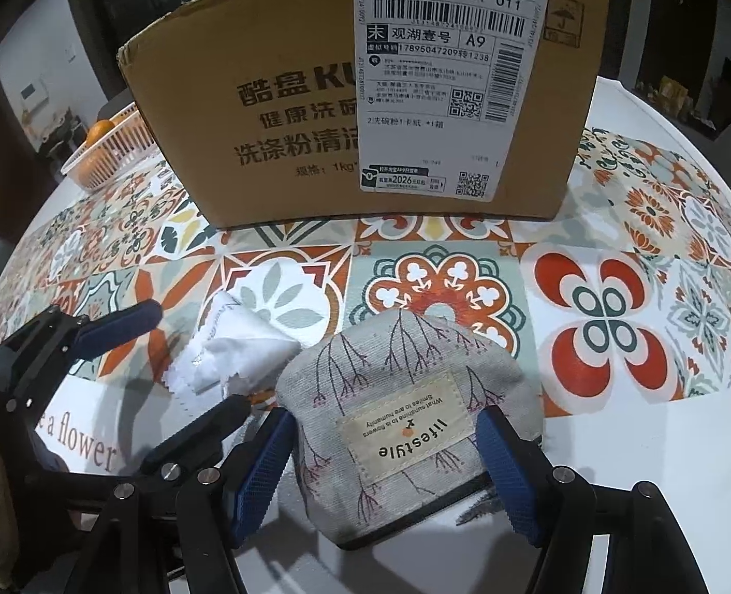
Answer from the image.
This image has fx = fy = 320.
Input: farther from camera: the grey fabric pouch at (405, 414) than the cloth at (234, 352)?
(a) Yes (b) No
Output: (b) No
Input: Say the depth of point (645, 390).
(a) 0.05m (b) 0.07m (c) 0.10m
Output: (c) 0.10m
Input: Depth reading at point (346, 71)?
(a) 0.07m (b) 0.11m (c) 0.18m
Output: (b) 0.11m
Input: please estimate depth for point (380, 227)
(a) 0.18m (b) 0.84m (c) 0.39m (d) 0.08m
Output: (a) 0.18m
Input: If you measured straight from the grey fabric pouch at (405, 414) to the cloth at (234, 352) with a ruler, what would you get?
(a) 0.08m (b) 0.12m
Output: (a) 0.08m
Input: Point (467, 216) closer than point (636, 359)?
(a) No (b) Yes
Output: (a) No
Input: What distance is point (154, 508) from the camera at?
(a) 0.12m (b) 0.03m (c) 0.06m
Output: (c) 0.06m
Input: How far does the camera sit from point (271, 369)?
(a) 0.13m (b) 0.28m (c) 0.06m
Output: (a) 0.13m
